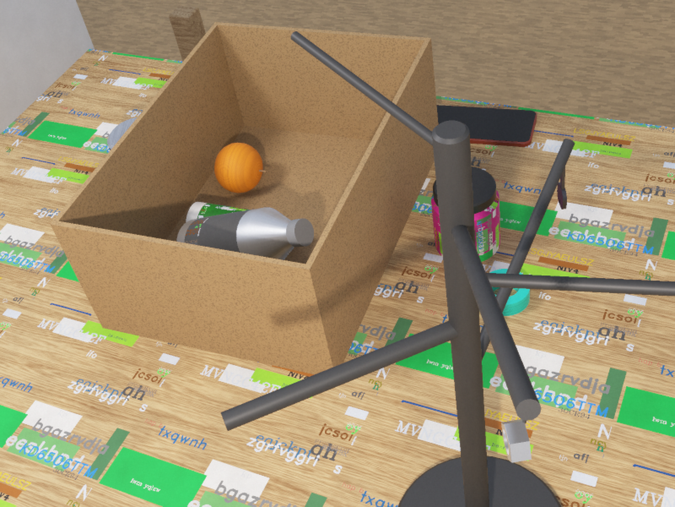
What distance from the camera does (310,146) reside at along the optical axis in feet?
4.117

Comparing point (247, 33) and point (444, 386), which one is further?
point (247, 33)

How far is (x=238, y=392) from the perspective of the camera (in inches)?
38.28

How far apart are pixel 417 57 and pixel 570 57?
2023 mm

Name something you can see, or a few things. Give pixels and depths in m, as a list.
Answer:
- bottle (249, 232): 0.976 m
- key (562, 192): 0.719 m

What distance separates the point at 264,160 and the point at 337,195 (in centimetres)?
13.7

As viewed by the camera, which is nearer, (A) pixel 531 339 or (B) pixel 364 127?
(A) pixel 531 339

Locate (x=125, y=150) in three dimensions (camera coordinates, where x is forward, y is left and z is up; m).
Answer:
(1.046, 0.247, 0.119)

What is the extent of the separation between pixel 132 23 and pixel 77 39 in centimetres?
212.0

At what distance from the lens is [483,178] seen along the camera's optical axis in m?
1.017

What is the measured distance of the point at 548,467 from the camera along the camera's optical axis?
0.855 m

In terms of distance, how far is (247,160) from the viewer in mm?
1163

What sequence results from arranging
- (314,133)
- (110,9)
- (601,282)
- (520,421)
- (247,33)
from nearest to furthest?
(520,421), (601,282), (247,33), (314,133), (110,9)

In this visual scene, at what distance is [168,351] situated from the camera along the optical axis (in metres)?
1.029

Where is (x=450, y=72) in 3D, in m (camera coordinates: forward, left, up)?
(2.978, -0.375, 0.599)

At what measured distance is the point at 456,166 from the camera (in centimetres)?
50.0

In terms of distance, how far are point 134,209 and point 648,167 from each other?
63.8 cm

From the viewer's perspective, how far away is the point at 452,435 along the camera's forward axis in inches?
35.25
